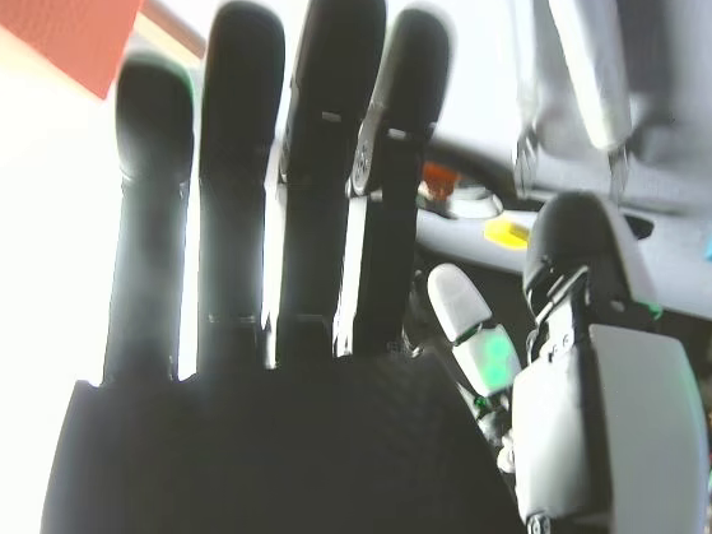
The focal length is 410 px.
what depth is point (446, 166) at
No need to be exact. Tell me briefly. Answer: The range from the camera to point (446, 166) is 15 in.
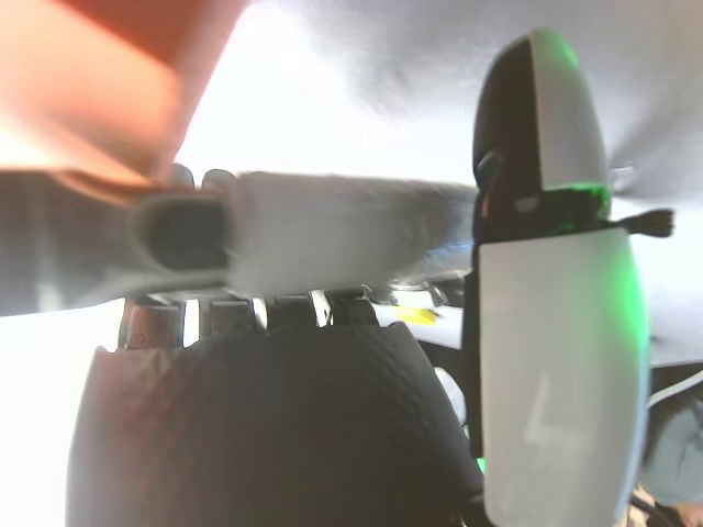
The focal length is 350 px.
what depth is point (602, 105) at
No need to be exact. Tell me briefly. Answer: The range from the camera to point (602, 105) is 5 in.
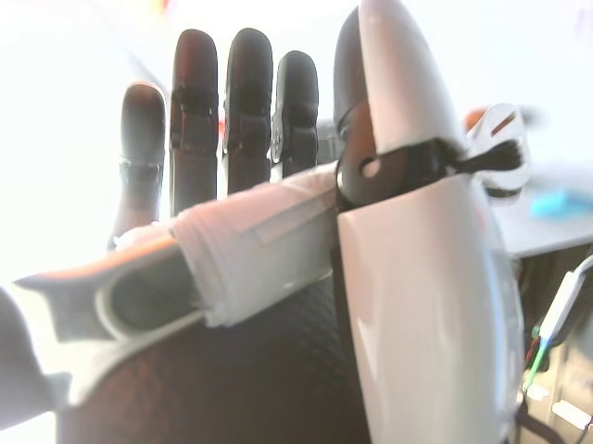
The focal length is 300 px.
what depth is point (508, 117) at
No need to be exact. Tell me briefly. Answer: The range from the camera to point (508, 117) is 9 in.
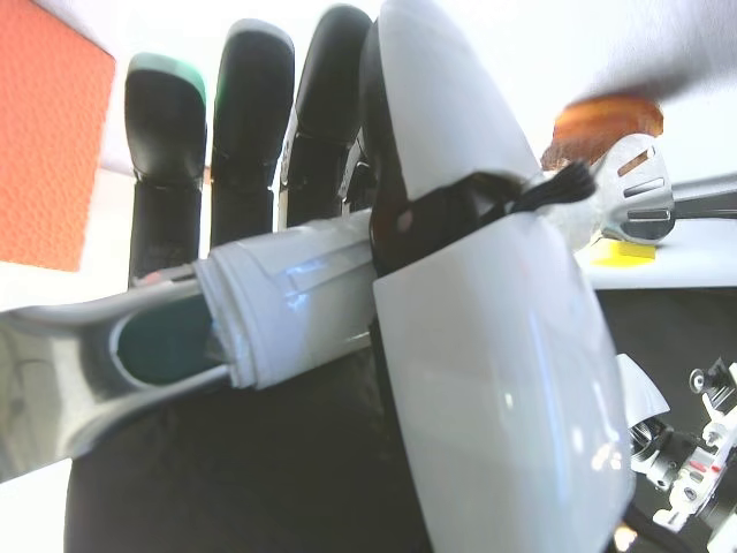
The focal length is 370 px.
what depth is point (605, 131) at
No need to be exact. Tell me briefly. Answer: The range from the camera to point (605, 131) is 7 in.
